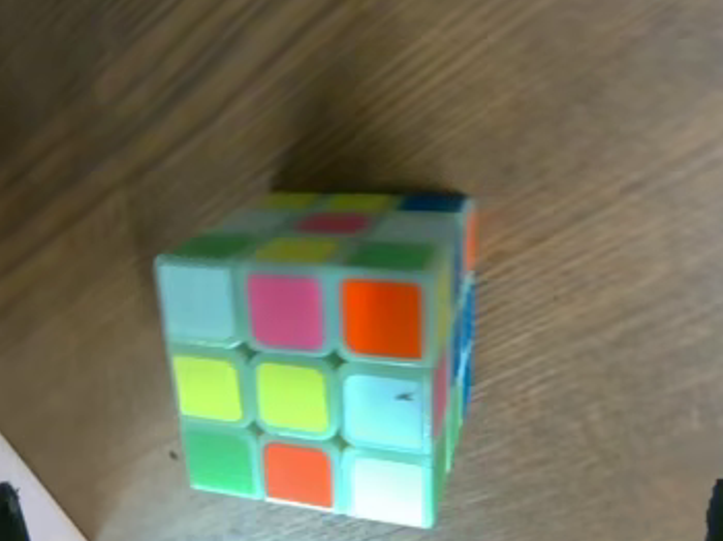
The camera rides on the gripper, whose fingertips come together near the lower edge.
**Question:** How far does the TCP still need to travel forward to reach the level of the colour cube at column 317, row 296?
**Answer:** Around 39 mm

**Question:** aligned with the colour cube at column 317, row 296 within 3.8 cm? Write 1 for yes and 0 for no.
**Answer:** 1

